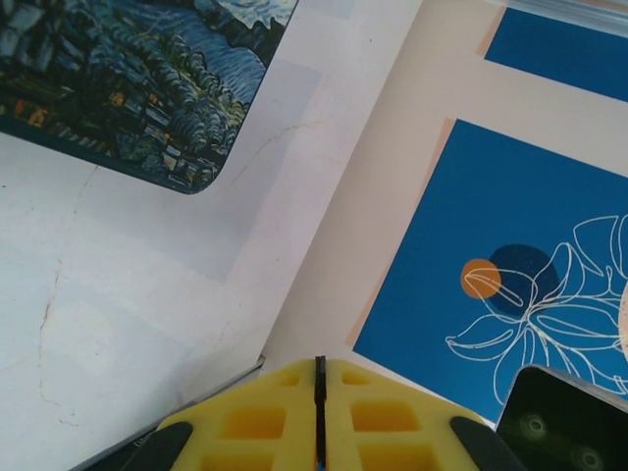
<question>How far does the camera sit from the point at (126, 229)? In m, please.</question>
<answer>Around 0.210 m</answer>
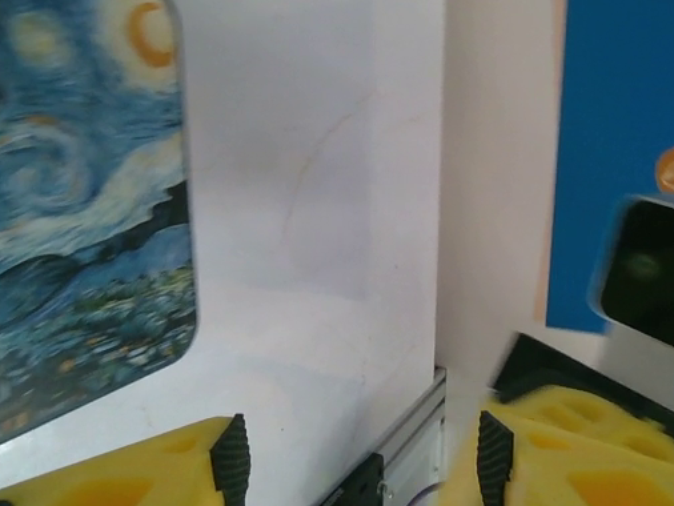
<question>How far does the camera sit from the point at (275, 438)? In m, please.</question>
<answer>Around 0.375 m</answer>
